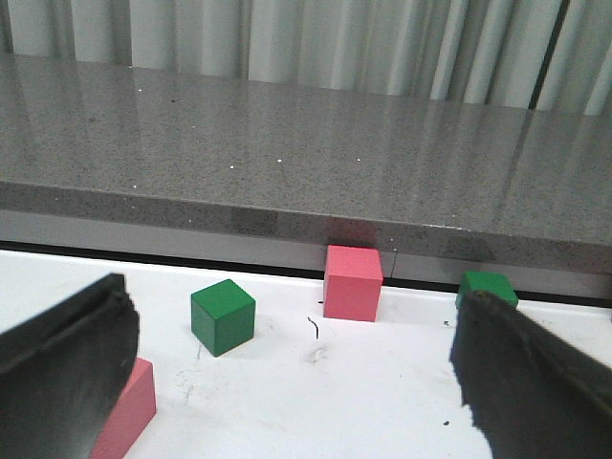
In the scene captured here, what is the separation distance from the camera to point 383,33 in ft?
3.430

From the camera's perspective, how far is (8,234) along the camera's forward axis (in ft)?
1.941

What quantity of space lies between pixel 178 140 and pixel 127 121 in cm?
11.4

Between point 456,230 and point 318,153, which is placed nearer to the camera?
point 456,230

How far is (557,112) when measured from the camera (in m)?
1.078

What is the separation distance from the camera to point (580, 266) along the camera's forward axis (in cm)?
56.5

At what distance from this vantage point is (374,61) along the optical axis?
107.8 cm

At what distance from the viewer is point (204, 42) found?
1.051 metres

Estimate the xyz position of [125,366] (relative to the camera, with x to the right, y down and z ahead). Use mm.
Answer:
(-37, 32, 96)

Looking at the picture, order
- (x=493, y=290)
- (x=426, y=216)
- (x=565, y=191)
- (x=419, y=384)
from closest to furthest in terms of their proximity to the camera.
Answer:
(x=419, y=384)
(x=493, y=290)
(x=426, y=216)
(x=565, y=191)

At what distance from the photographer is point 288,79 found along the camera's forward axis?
1.109 meters

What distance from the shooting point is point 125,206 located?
55.7 centimetres

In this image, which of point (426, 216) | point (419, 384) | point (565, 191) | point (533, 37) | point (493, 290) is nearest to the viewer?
point (419, 384)

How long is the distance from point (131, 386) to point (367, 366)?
22.7 centimetres

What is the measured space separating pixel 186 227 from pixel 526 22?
33.92 inches

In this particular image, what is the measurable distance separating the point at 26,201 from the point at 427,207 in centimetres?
48.7

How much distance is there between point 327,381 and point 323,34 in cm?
81.9

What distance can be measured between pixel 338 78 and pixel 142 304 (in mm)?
731

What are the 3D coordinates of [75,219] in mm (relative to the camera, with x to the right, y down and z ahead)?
(-281, 14, 573)

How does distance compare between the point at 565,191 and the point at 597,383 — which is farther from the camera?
the point at 565,191

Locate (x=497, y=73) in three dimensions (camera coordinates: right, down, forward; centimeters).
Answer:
(43.8, -31.0, 108.3)

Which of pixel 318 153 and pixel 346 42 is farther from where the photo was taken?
pixel 346 42

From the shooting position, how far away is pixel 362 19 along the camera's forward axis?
103.3 centimetres
